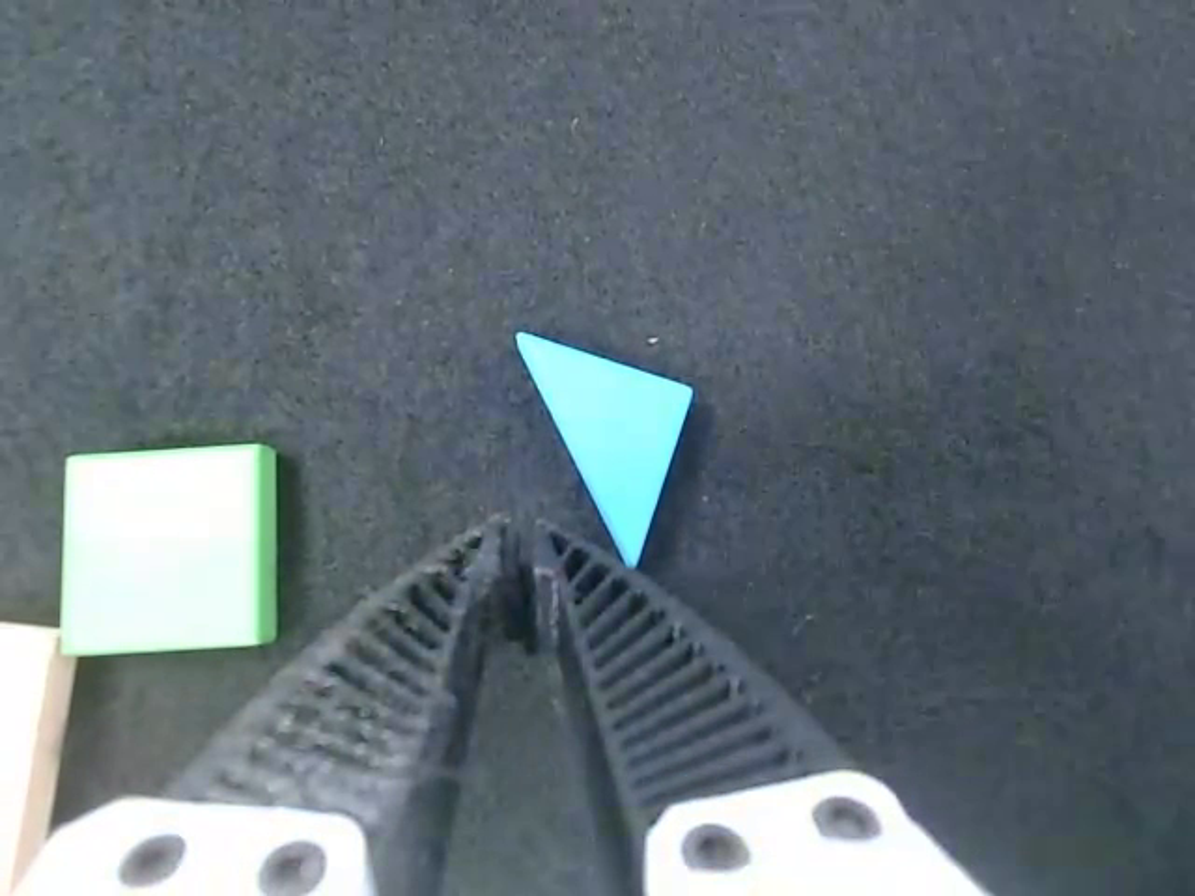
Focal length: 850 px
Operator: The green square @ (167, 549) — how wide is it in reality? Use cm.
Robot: 3.7 cm
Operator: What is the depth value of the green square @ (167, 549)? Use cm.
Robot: 15.1 cm
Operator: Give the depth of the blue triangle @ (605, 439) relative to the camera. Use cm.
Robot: 15.2 cm
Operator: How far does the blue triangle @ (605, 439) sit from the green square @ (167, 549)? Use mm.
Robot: 80 mm
